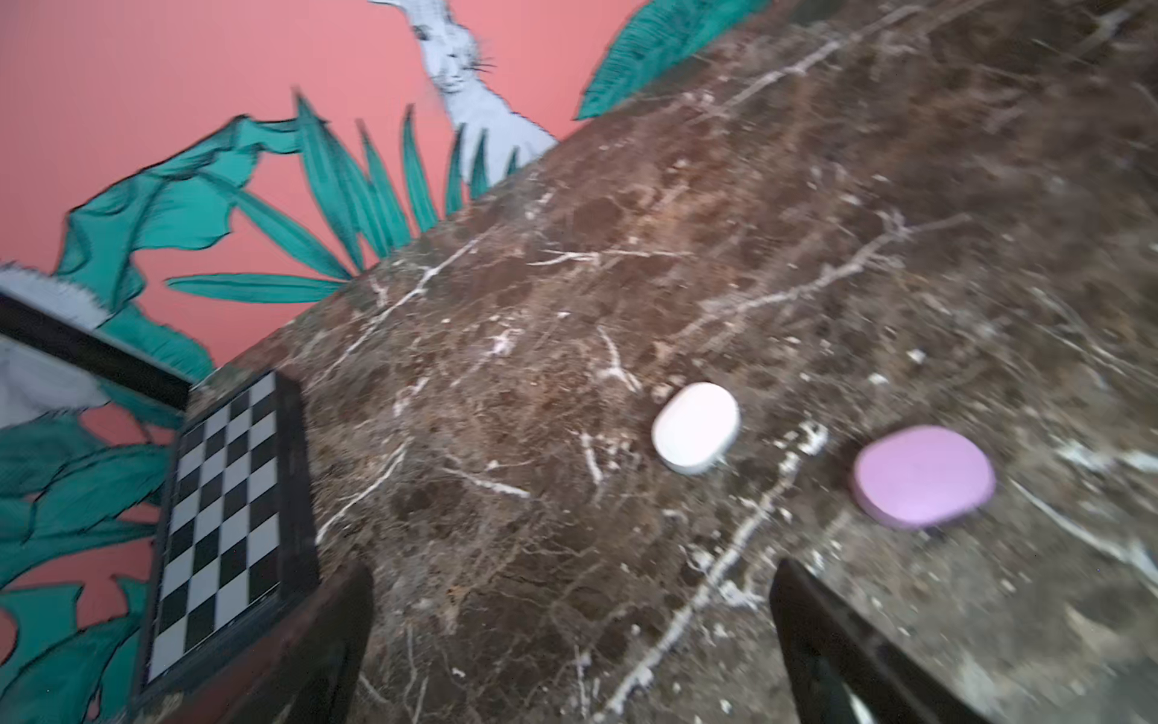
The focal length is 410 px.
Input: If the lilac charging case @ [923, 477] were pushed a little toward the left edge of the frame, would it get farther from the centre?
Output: No.
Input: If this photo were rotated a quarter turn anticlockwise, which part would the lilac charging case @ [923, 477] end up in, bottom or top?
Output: Top.
